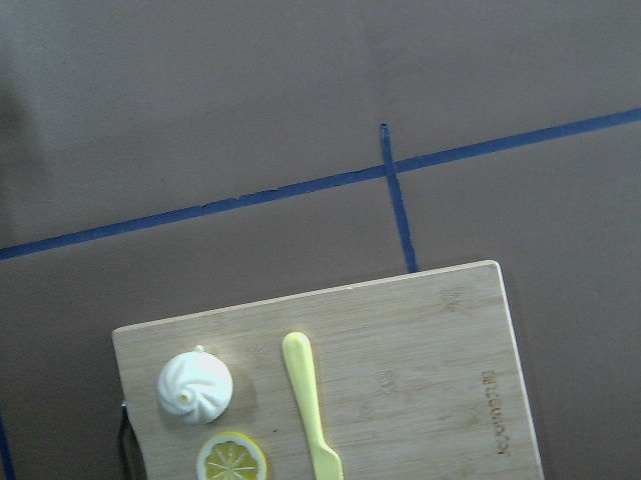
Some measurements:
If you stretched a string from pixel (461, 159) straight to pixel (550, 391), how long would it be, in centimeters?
around 20.6 centimetres
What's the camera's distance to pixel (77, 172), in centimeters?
around 41.8 centimetres
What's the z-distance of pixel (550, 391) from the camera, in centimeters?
around 38.3 centimetres
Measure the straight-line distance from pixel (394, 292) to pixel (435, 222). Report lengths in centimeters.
around 6.9 centimetres
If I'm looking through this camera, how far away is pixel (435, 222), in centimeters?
around 39.1 centimetres
